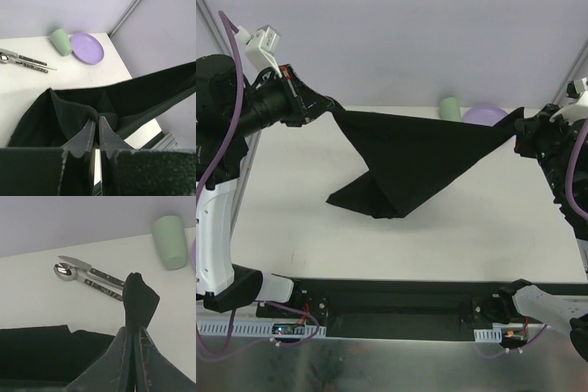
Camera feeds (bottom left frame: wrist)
<question>The green cup seen at 170,242: how wide?</question>
<answer>Around 2.8 in.</answer>
<question>Measure the green cup seen at 170,242 for me, longest side.</question>
<answer>Around 4.9 in.</answer>
<question>Compute the depth of the green cup seen at 170,242 in camera coordinates.</question>
<answer>Around 27.8 in.</answer>
